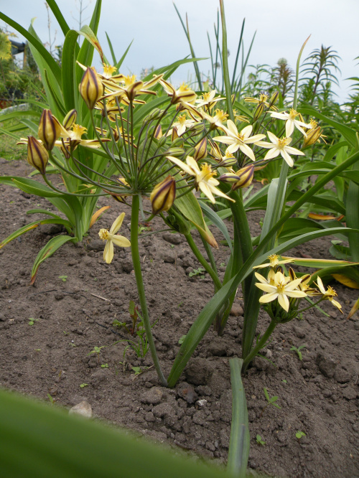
**Question:** Guess how far the drooping yellow flower seen at x=201, y=177 is from the lens.
**Answer:** Approximately 6.5 in.

**Question:** Now find how far the green sprout in soil seen at x=270, y=400 is from the tall green stem seen at x=141, y=283.
**Answer:** roughly 3.7 in

**Question:** When you look at this picture and think about how far things are from the camera, which would you say is nearer, the tall green stem seen at x=141, y=283 or pixel x=19, y=347?
**Answer:** The tall green stem seen at x=141, y=283, it seems.

**Question:** Compare the brown-striped bud seen at x=90, y=87 with the green sprout in soil seen at x=270, y=400: which one is closer to the camera?
**Answer:** The brown-striped bud is the nearer one.

**Question:** the depth at pixel x=334, y=369?
**Answer:** Approximately 10.2 in.

**Question:** What's the depth to pixel x=48, y=123?
**Answer:** Close to 6.2 in.

